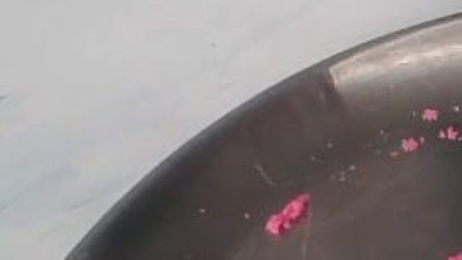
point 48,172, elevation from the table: 0 cm
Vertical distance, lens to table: 16 cm
